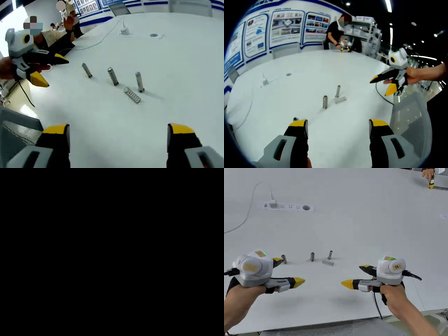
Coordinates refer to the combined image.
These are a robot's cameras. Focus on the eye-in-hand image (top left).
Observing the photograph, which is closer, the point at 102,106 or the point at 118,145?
the point at 118,145

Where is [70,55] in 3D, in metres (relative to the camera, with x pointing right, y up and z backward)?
(-0.251, 0.163, -0.609)

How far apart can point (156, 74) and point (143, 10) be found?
224.5 centimetres

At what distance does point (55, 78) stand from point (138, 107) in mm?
411

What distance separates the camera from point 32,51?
0.235 metres

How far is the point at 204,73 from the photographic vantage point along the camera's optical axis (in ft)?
0.723

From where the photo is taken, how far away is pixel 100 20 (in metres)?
2.832

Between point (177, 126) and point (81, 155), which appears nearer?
point (177, 126)

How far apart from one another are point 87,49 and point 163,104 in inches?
20.15

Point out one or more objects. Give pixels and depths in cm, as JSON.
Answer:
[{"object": "bare pin", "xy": [139, 82], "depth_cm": 24.0}, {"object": "loose spring", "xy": [132, 94], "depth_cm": 26.0}]

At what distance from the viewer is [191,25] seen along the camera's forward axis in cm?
43.5

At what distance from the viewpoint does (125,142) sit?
19.0 cm

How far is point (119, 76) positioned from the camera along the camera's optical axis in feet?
1.084

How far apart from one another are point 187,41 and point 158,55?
171mm

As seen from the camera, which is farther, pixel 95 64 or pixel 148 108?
pixel 95 64

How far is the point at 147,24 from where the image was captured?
0.595 m

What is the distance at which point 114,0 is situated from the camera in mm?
2050

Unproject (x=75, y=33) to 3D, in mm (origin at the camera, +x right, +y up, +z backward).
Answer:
(-887, 1191, -2310)
